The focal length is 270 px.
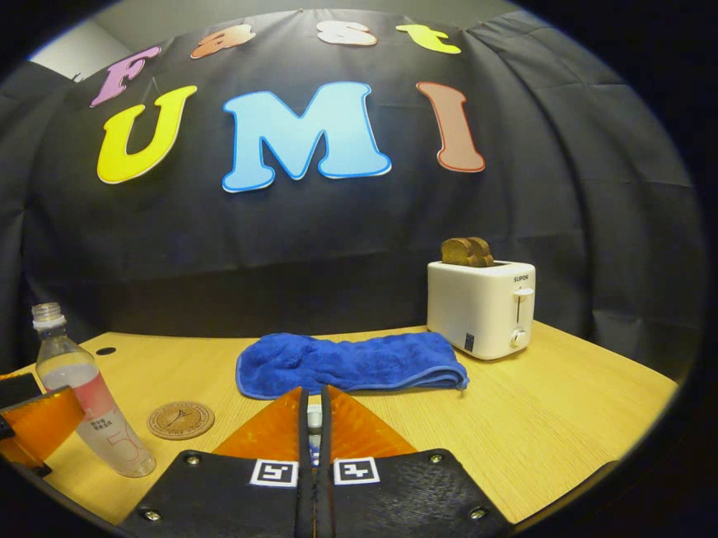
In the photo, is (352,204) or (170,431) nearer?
(170,431)

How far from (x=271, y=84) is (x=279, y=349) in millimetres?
750

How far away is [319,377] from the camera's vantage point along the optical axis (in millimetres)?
337

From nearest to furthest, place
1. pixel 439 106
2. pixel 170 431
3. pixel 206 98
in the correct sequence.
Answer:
pixel 170 431, pixel 206 98, pixel 439 106

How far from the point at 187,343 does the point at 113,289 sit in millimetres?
279

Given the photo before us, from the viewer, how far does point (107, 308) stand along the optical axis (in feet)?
1.501

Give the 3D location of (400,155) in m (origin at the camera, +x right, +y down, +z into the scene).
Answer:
(0.110, -0.309, 0.580)

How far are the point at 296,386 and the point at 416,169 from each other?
57.3cm

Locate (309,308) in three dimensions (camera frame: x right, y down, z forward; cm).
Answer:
(-10.8, 9.8, 56.6)

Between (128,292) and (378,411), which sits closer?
(378,411)

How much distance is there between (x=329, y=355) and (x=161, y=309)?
449 mm

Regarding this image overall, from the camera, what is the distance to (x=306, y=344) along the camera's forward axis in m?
0.414

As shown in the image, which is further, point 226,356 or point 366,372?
point 226,356

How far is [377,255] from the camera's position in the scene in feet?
1.906

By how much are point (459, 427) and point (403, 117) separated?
730mm

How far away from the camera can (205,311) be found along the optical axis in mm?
527

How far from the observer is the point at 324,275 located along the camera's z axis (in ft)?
1.854

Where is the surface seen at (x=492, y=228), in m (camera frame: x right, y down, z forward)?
(0.365, -0.124, 0.642)

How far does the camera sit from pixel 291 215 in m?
0.544

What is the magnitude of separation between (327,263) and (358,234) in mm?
100

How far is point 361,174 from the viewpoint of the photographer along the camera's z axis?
563 mm

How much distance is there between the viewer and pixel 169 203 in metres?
0.489

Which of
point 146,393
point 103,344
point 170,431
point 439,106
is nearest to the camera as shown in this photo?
point 170,431
